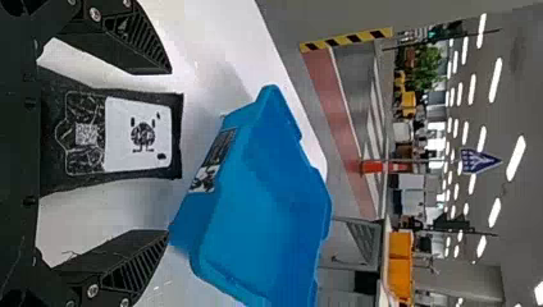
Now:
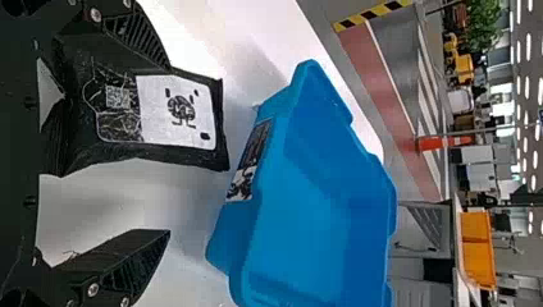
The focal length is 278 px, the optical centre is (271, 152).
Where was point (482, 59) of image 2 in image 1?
[423, 98]
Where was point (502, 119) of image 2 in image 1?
[434, 153]
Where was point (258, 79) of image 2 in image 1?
[227, 93]
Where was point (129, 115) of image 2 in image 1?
moved
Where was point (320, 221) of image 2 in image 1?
[265, 222]
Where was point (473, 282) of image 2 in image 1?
[393, 295]
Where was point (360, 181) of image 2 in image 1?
[303, 190]
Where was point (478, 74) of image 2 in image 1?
[419, 111]
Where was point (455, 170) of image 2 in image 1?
[391, 194]
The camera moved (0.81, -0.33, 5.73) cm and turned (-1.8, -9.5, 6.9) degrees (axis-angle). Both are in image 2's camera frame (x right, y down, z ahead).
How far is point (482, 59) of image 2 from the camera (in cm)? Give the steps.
In image 1: (423, 98)
Lens distortion: small
Corrected for the turn = (423, 98) rotated by (1.8, 9.5, -6.9) degrees = (481, 59)
Parallax in x = 481 − 482 = -1 px, too small to triangulate
Depth by eye ≈ 695.8 cm
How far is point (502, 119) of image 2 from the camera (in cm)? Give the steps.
In image 1: (434, 153)
Lens distortion: small
Corrected for the turn = (434, 153) rotated by (1.8, 9.5, -6.9) degrees = (502, 119)
Parallax in x = 502 − 502 = 0 px, too small to triangulate
Depth by eye ≈ 659.6 cm
